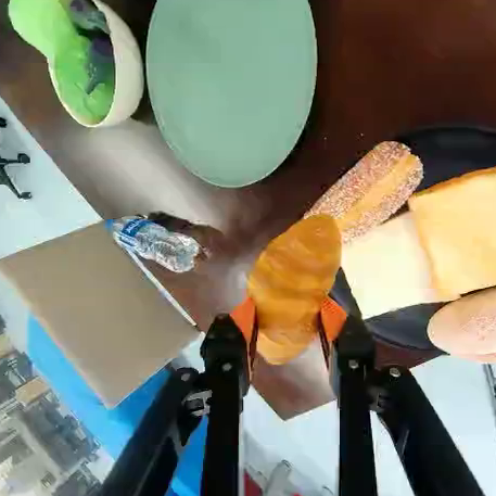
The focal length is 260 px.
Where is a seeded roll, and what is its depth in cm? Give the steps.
Pixel: (376, 189)
Edge pixels: (347, 172), (388, 217)
Span in the image = sqrt((388 - 347)^2 + (217 - 172)^2) = 61 px
True span ≈ 5.9 cm
Depth = focal length * true span / span in the image = 260 * 5.9 / 61 = 25.1 cm
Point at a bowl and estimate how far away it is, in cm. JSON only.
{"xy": [129, 76], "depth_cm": 34.7}
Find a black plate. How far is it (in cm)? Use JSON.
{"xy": [461, 143], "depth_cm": 24.6}
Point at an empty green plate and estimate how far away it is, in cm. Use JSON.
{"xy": [231, 85], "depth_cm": 32.8}
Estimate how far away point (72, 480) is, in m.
4.276
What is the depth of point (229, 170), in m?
0.363
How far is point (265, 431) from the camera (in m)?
1.870
